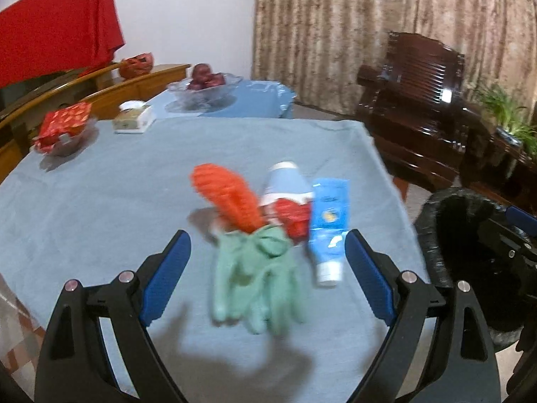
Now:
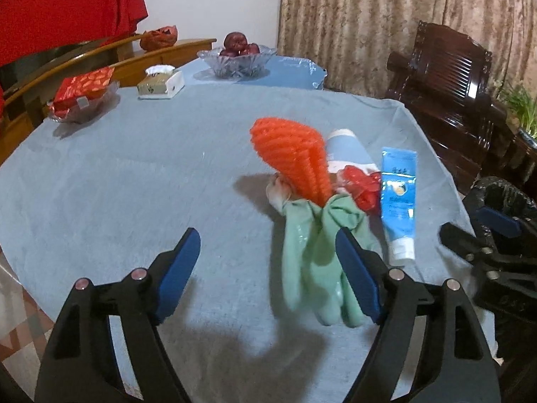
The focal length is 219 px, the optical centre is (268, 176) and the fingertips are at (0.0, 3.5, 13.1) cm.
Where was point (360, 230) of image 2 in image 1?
[285, 256]
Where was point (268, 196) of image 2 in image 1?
[210, 228]
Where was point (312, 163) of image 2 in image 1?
[236, 203]
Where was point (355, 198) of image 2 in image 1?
[286, 227]
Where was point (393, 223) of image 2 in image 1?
[319, 249]
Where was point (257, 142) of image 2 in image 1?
[197, 185]
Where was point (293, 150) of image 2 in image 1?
[219, 194]
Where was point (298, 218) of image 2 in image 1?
[228, 247]
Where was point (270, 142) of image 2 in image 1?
[204, 186]
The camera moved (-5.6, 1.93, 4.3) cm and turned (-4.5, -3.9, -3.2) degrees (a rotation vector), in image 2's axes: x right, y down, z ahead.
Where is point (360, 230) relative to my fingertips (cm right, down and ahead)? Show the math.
Same point in image 1: (285, 256)
Lens distortion: too large to triangulate
Estimated depth ≈ 18.4 cm
Right of the camera ≈ 8.5 cm
Down from the camera ≈ 5.0 cm
From the fingertips = (right, down, depth) - fingertips = (8.5, 5.0, 18.4) - (0.0, 3.5, 13.1) = (8.5, 1.5, 5.3) cm
Between the fingers? no
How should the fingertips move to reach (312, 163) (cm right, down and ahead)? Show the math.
Same point in image 1: (236, 203)
Lens distortion: small
Corrected for the turn = (236, 203) rotated by (4.5, 3.9, 3.2) degrees = (250, 184)
Parallax in x = 250 - 312 = -62 px
Pixels from centre = 250 - 268 = -18 px
Depth = (focal length * move right - pixels from centre * move ahead) / parallax = (219 * (-5.6) - (-18) * 4.3) / (-62) = (-1226.4 - (-77.4)) / (-62) = -1149 / (-62) = 18.5 cm
Right of the camera = (x - centre x) * depth / focal length = (312 - 268) * 18.5 / 219 = 3.7 cm
Down from the camera = (y - centre y) * depth / focal length = (163 - 176) * 18.5 / 219 = -1.1 cm
From the fingertips = (right, down, depth) - fingertips = (3.7, -1.1, 18.5) - (0.0, 3.5, 13.1) = (3.7, -4.6, 5.4) cm
Between the fingers? no
